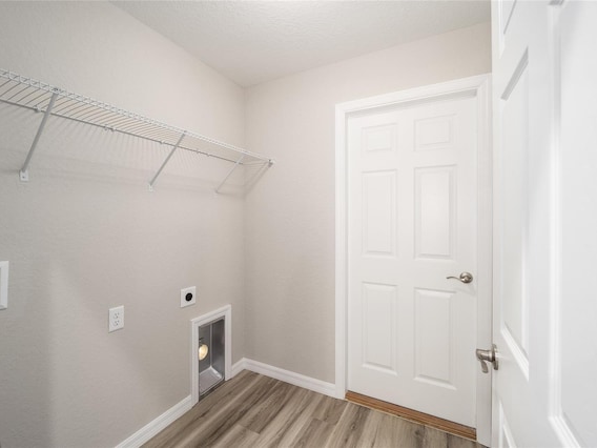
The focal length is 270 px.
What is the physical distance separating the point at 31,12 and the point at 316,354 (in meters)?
2.55

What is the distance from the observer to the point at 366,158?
2.00m

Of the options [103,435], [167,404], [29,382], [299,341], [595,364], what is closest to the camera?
[595,364]

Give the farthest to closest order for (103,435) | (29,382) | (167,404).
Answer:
1. (167,404)
2. (103,435)
3. (29,382)

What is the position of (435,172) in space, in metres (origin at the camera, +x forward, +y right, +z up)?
(1.77, 0.91, 0.34)

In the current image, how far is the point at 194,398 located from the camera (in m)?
1.94

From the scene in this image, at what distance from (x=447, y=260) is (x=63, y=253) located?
2.15 m

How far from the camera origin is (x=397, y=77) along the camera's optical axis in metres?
1.85

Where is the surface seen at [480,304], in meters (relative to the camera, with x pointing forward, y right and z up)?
(1.62, 1.11, -0.49)

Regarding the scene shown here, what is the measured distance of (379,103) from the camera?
1.88 meters

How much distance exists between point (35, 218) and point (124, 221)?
0.38 meters

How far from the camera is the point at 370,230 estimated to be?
1991 mm

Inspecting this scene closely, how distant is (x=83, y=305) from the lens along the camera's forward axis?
138 cm

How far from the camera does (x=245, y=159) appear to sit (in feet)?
7.97

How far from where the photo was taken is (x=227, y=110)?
2.28 m

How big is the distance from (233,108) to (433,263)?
2.02 meters

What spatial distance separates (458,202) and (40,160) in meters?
2.25

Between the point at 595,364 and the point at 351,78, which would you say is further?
the point at 351,78

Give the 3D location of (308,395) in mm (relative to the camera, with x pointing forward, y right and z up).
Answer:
(2059, 79, -1316)

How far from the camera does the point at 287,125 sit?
7.39 ft

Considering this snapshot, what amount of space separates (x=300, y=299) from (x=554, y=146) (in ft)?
6.46

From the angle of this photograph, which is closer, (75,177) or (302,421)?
(75,177)

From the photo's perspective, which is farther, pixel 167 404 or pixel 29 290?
pixel 167 404
